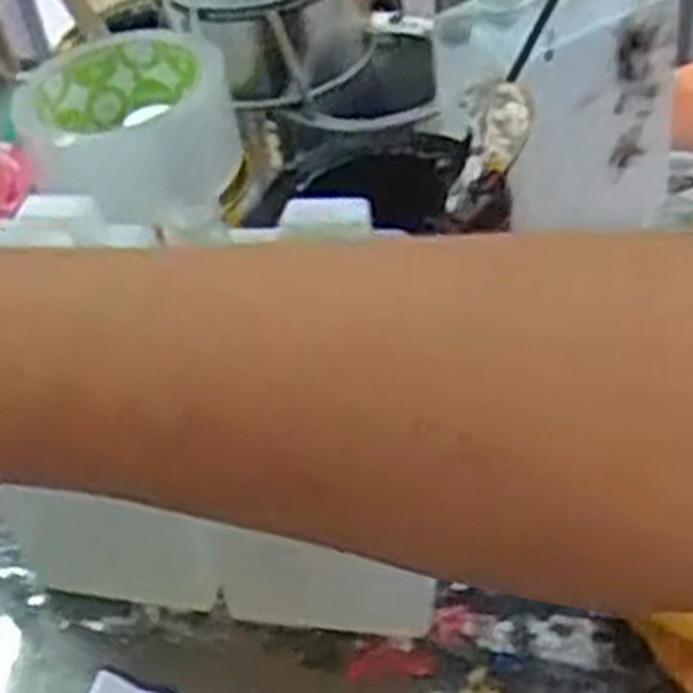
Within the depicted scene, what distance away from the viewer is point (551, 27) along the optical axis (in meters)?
0.526

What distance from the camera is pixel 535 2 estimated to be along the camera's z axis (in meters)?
0.522

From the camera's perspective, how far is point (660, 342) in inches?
11.07

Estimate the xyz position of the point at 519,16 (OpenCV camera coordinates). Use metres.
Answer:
(0.074, -0.142, 0.524)

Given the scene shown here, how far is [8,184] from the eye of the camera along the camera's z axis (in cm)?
59.4

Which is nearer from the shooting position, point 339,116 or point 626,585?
point 626,585

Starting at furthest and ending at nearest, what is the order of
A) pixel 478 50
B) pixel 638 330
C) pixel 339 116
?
pixel 339 116 > pixel 478 50 > pixel 638 330

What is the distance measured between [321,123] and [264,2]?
0.068 meters

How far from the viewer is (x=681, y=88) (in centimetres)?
76.0

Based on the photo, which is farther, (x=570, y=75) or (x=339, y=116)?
(x=339, y=116)

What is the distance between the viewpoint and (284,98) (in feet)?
1.942

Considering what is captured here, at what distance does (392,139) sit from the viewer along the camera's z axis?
56.6 cm

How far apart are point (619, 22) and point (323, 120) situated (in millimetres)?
144

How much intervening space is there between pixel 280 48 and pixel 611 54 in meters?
0.152

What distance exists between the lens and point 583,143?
57.1 cm

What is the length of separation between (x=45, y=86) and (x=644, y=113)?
27.7cm

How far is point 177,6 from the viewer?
0.567 meters

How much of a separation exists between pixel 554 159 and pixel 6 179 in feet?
0.879

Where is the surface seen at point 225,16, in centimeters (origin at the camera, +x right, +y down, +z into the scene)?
(-5.6, -15.2, 55.5)

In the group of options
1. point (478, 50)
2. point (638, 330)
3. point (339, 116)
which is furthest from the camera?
point (339, 116)

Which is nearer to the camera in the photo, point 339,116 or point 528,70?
point 528,70

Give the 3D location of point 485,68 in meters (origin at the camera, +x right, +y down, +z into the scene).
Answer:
(0.061, -0.123, 0.538)
